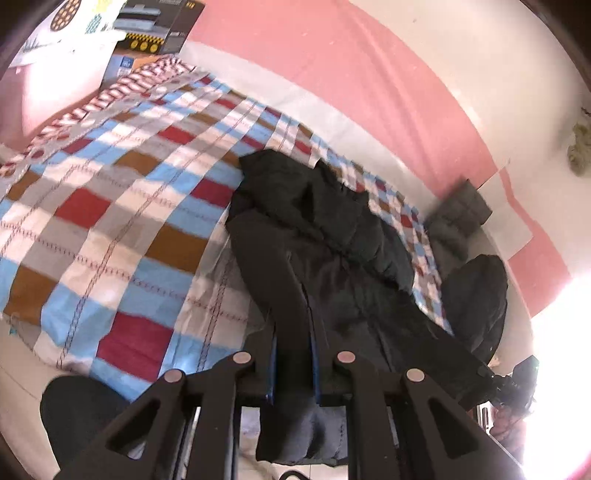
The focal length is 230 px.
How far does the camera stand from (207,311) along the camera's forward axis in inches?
10.28

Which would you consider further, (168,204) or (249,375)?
(168,204)

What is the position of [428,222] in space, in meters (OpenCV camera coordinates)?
(0.798, -0.184, 1.148)

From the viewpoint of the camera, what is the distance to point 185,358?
0.210m

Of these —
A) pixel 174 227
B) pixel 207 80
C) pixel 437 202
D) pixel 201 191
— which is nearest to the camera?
pixel 174 227

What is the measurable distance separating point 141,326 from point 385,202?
1.017 metres

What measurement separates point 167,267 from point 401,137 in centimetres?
104.6

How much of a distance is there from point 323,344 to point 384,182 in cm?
113.3

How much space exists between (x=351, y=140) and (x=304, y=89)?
1.005ft

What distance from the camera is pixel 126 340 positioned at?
0.176m

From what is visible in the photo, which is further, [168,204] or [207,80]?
[207,80]

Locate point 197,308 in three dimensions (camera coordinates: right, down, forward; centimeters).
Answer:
(-11.4, 6.6, 25.3)

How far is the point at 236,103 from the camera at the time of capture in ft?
2.102

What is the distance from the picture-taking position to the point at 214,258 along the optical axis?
0.314 metres

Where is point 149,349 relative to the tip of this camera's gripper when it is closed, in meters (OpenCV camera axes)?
(-0.147, 0.065, 0.058)

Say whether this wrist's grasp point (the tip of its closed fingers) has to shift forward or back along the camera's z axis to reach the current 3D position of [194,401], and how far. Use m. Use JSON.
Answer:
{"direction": "back", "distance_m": 0.069}

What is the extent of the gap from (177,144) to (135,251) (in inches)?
11.17

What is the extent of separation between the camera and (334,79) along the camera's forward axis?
2.286 ft

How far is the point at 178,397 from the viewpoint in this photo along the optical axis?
0.054 m

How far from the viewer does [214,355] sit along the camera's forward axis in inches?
9.22

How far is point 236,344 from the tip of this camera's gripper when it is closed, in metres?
0.166

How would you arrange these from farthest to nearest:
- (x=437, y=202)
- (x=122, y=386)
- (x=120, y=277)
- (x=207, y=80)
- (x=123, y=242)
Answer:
(x=437, y=202) → (x=207, y=80) → (x=123, y=242) → (x=120, y=277) → (x=122, y=386)

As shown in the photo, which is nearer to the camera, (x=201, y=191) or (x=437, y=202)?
(x=201, y=191)

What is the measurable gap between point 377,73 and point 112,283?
1039mm

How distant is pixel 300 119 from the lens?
838 mm

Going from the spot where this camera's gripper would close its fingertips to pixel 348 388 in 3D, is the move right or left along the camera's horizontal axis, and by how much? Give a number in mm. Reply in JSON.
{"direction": "right", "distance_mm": 20}

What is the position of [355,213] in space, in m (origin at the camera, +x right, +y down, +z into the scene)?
(0.144, -0.091, 0.492)
